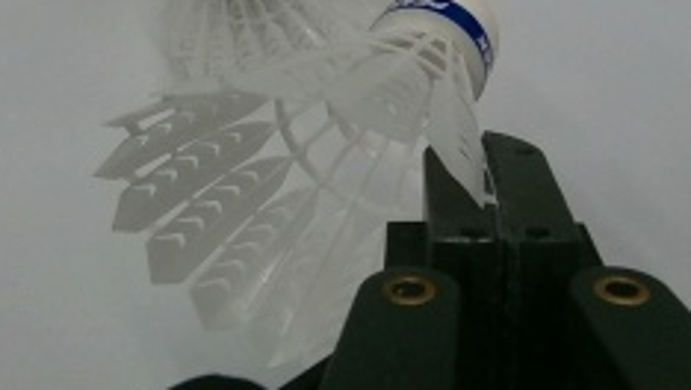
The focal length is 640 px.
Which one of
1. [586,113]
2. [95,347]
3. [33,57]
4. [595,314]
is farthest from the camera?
[33,57]

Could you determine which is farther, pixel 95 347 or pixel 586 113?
pixel 586 113

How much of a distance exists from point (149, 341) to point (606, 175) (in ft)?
0.43

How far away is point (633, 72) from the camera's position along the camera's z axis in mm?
207

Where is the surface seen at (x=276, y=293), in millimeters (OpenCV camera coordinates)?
(-13, 19, 129)

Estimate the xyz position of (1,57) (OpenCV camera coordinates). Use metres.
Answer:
(-0.116, -0.047, 0.229)

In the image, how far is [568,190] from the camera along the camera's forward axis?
18.1cm

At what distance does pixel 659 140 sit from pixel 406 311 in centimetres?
15.4

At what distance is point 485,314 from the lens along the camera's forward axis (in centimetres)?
7.8

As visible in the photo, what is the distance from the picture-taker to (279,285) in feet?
0.42

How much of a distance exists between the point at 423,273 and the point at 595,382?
0.02 meters

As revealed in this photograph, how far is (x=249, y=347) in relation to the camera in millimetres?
158

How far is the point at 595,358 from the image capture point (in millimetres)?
62

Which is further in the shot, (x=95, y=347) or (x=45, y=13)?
(x=45, y=13)

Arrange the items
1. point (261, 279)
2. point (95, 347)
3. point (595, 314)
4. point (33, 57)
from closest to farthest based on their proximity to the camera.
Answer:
1. point (595, 314)
2. point (261, 279)
3. point (95, 347)
4. point (33, 57)

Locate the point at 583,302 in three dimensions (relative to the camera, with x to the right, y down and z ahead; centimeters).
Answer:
(2.5, 1.2, 6.7)

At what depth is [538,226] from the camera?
0.08m

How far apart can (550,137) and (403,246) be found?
12.4cm

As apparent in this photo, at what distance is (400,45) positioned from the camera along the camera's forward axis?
10.9 cm

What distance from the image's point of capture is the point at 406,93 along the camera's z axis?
10.4cm

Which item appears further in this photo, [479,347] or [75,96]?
[75,96]

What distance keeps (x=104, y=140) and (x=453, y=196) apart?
0.482ft

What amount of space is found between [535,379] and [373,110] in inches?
1.92
